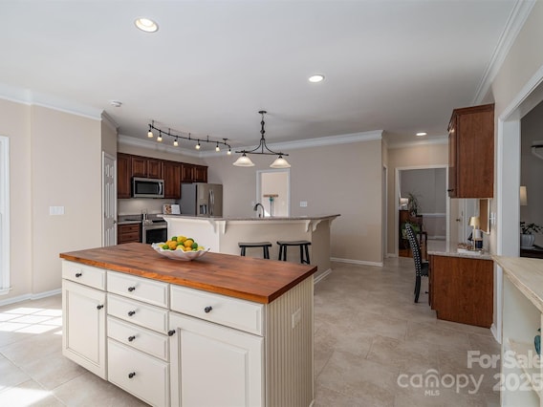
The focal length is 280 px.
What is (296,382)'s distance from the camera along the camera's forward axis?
1583 mm

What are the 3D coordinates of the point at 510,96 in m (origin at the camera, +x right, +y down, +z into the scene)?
(1.95, -0.87, 2.41)

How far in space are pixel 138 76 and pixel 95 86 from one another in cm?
67

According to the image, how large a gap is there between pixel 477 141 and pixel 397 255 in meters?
4.26

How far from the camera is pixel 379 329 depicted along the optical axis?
9.63 feet

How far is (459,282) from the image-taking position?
10.2 ft

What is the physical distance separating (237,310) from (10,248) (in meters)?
3.68

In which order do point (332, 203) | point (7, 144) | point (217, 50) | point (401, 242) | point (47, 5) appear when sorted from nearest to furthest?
point (47, 5), point (217, 50), point (7, 144), point (332, 203), point (401, 242)

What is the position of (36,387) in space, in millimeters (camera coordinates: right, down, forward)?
(-1646, 1290, 1921)

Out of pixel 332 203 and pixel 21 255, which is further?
pixel 332 203

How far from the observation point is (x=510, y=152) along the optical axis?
261 centimetres

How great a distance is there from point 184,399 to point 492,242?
3.19 meters

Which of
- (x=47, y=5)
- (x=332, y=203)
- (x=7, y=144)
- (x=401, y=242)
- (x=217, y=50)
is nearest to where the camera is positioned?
(x=47, y=5)

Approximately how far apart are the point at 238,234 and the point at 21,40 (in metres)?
3.10

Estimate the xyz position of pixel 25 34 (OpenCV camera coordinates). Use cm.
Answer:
(-206, -141, 228)

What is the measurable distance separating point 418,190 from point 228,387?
981 centimetres

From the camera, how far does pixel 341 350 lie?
2508 mm

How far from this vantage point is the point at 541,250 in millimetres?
3254

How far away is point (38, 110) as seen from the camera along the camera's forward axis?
3.55 m

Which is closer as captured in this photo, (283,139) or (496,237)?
(496,237)

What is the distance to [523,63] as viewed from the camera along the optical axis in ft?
6.94

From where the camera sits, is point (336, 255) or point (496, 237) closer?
point (496, 237)

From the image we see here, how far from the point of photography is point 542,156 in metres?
4.24
